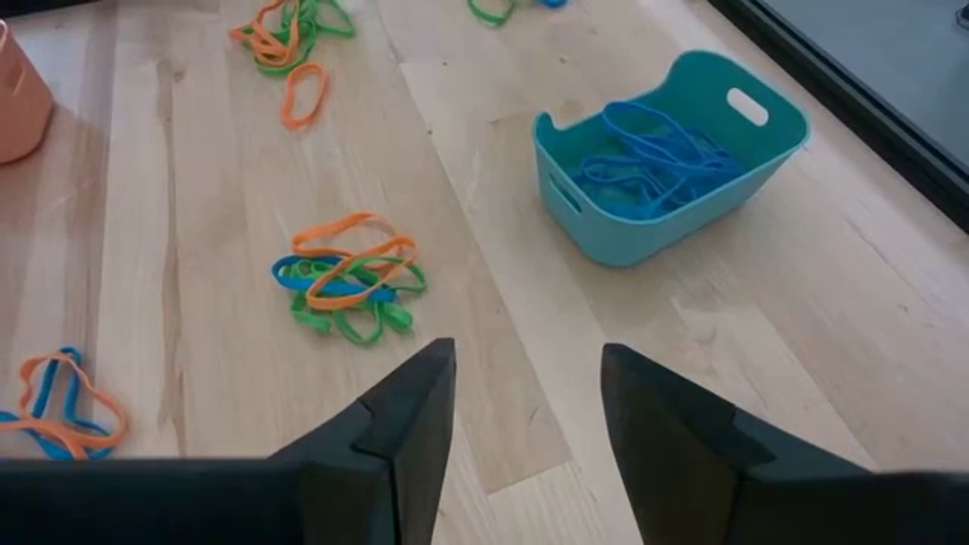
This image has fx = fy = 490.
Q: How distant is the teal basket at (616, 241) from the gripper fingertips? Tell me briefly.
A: 7.1 in, roughly.
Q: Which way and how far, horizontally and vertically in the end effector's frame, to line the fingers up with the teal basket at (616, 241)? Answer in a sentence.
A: Move the gripper 2.4 in to the right and 0.9 in down.
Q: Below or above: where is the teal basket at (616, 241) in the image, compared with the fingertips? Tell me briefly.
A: The teal basket at (616, 241) appears above the fingertips in the image.
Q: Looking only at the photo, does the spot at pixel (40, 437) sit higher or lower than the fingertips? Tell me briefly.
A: In the photo, the spot at pixel (40, 437) appears lower than the fingertips.
